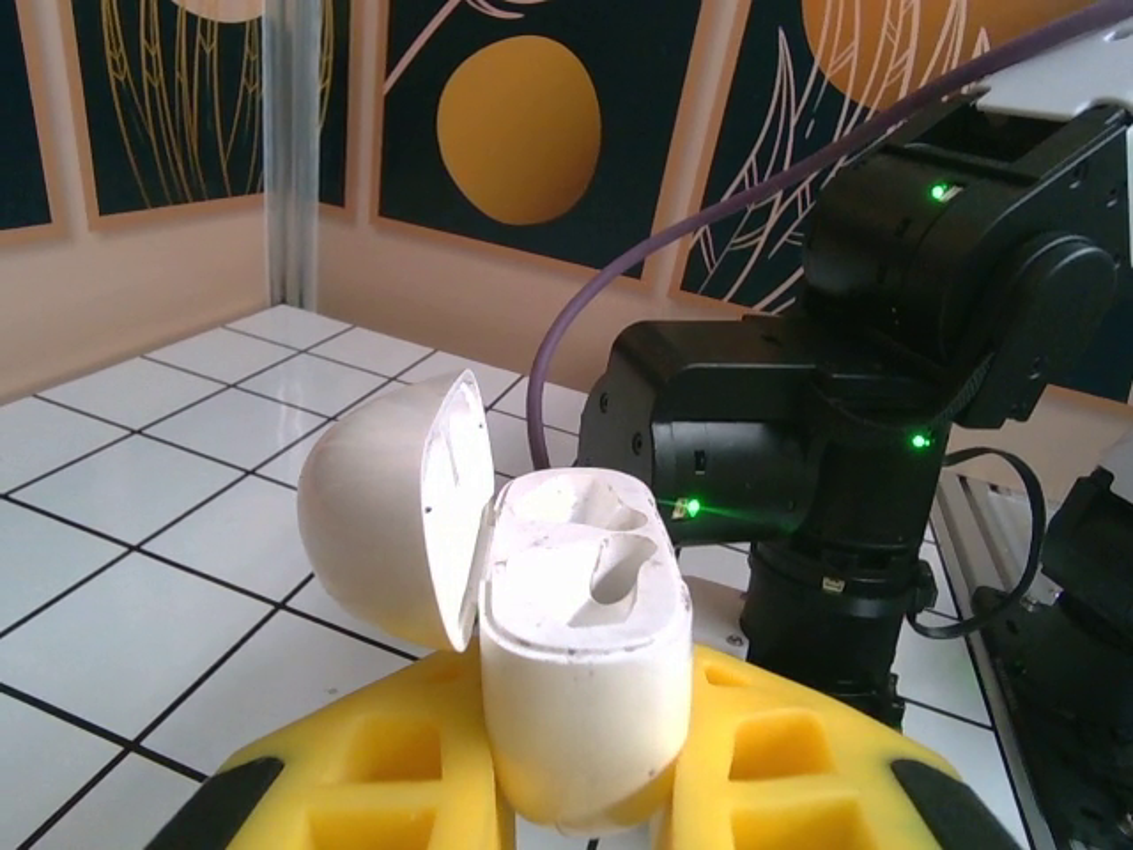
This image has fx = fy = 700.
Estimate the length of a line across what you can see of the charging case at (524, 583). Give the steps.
Physical size ≈ 4.7 cm
Opposite edges: (369, 403), (674, 757)
Size in pixels = √((674 − 369)² + (757 − 403)²) = 467 px
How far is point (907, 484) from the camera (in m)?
0.23
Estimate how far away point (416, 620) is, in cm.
6.9
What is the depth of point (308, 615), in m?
0.39
